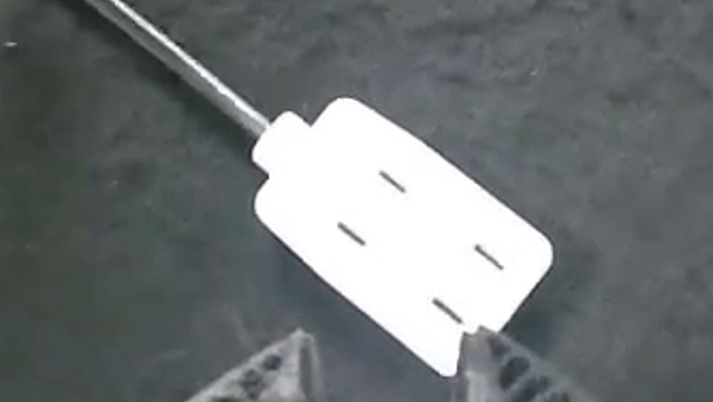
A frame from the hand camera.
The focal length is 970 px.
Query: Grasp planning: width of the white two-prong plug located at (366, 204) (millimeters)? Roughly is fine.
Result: About 30 millimeters across.
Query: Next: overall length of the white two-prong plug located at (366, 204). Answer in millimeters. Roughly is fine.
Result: Probably 57 millimeters.
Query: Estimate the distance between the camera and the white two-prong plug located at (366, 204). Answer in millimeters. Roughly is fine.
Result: That's 171 millimeters.
